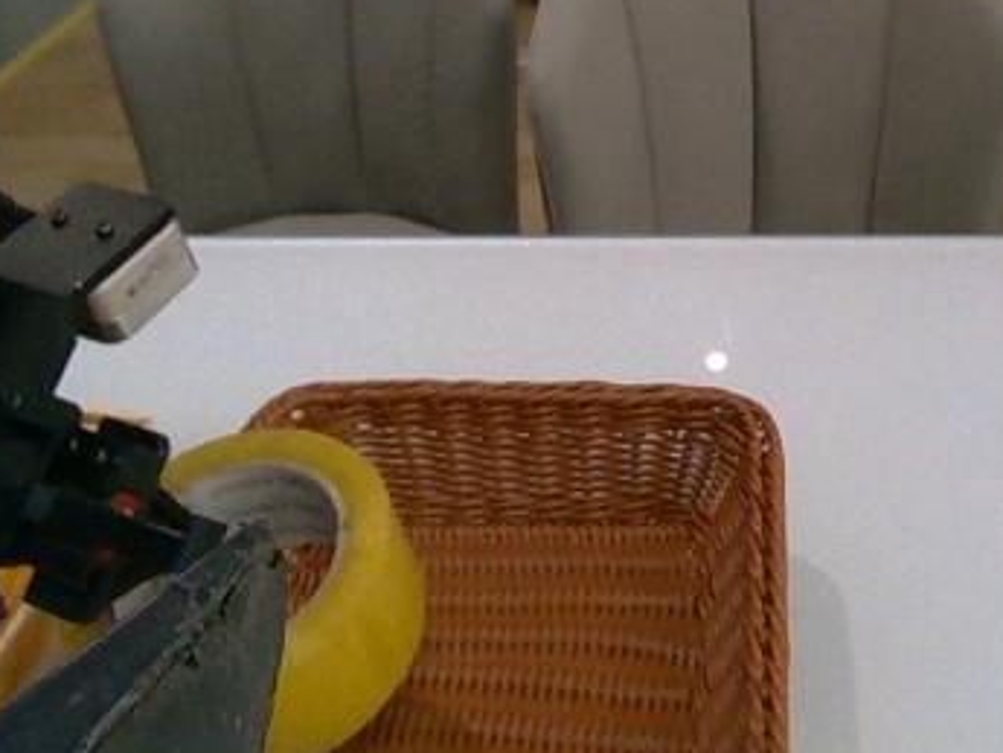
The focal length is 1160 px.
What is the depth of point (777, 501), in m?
0.482
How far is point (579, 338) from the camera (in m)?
0.726
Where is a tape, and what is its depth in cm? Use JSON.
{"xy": [356, 635], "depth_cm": 40.6}
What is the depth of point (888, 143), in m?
1.072
